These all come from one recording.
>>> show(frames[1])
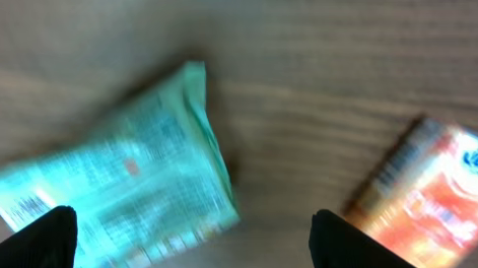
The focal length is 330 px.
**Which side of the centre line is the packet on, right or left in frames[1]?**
right

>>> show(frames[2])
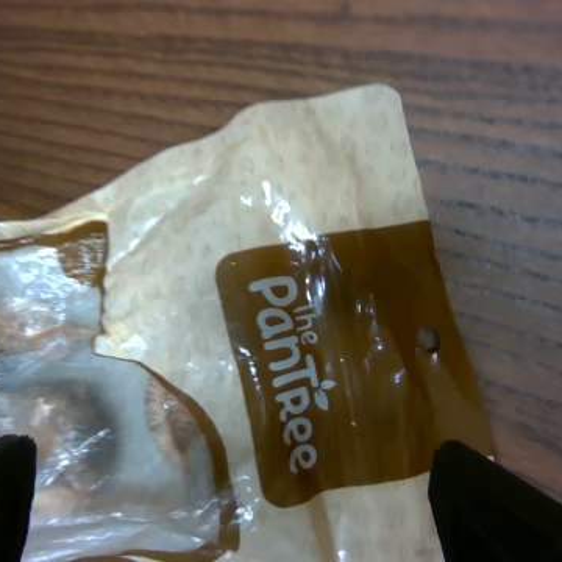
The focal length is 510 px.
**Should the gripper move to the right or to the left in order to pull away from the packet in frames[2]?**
right

